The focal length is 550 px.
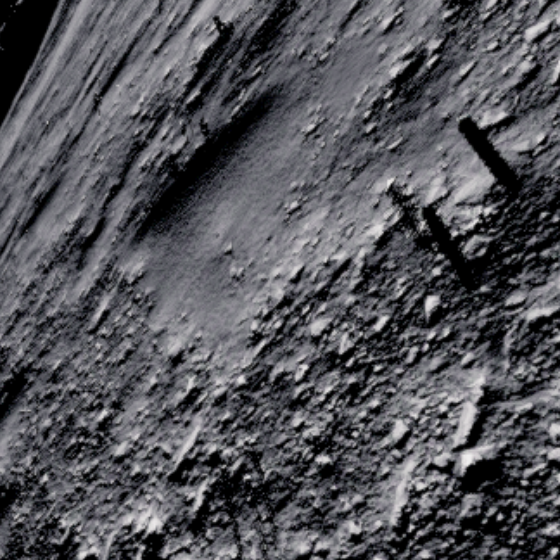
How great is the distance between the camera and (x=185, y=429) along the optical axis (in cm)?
200

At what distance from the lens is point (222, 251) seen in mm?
2439

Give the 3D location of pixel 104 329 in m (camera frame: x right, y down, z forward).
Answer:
(-1.02, 0.30, 3.14)

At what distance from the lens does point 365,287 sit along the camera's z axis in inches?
64.4

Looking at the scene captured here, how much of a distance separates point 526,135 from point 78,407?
247 centimetres

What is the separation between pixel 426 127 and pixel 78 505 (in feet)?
6.92

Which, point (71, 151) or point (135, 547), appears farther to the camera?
point (71, 151)

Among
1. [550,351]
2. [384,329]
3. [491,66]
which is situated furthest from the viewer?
[491,66]

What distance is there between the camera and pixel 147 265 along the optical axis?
10.0 feet

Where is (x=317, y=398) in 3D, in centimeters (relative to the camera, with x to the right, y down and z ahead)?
(10, 35, 156)

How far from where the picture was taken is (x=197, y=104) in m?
3.59

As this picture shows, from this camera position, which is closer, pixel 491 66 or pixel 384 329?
pixel 384 329

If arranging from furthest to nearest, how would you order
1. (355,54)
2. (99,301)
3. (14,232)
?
(14,232) → (99,301) → (355,54)

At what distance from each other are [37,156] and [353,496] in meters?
9.19

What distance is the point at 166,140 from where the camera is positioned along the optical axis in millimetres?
3775

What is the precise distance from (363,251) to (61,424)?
217cm

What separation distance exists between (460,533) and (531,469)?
19 centimetres

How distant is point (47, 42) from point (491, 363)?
109 ft

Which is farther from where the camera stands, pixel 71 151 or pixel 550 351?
pixel 71 151

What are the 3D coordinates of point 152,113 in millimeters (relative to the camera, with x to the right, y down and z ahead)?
(-976, -1222, 4366)

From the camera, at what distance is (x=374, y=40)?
2.27 metres

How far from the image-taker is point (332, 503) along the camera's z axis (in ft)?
4.38

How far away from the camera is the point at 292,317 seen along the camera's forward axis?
1.83m
